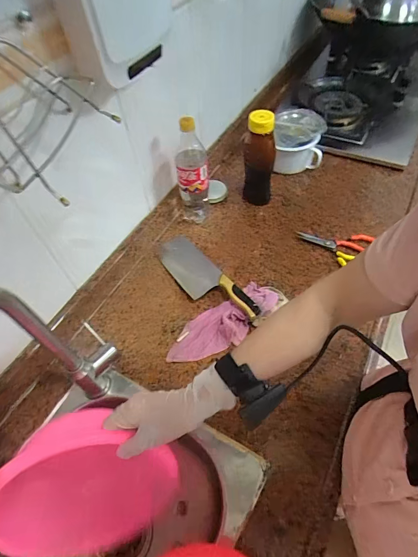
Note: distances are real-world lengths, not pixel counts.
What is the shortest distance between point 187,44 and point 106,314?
72.6cm

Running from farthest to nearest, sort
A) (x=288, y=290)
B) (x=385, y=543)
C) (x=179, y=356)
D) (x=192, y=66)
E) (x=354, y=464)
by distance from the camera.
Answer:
(x=192, y=66)
(x=288, y=290)
(x=179, y=356)
(x=354, y=464)
(x=385, y=543)

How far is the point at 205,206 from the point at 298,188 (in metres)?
0.26

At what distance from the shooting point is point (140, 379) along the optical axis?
59.2 cm

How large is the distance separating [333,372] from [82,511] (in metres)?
0.47

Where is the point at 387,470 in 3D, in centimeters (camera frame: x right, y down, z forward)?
(18.8, 20.3, 34.4)

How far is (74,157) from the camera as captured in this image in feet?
1.92

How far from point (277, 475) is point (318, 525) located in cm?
7.7

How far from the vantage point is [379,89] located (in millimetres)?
1021

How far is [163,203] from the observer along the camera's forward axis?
0.77 metres

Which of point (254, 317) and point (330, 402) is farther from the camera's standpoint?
point (254, 317)

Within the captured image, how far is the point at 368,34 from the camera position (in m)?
0.98

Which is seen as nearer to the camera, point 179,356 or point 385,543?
point 385,543

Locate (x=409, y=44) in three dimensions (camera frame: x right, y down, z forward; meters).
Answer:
(0.701, -0.818, 1.139)

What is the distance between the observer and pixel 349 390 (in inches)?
21.88

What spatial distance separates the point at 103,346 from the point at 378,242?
0.45 meters

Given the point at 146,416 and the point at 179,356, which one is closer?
the point at 146,416

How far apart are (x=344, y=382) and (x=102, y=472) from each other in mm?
435

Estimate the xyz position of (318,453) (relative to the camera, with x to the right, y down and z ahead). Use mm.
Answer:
(171, 273, 508)

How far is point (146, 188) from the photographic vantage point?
0.78 meters

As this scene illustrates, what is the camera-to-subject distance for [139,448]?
0.41 meters

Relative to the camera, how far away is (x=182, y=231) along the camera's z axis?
0.81 m

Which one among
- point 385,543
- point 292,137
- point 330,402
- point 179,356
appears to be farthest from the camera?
point 292,137
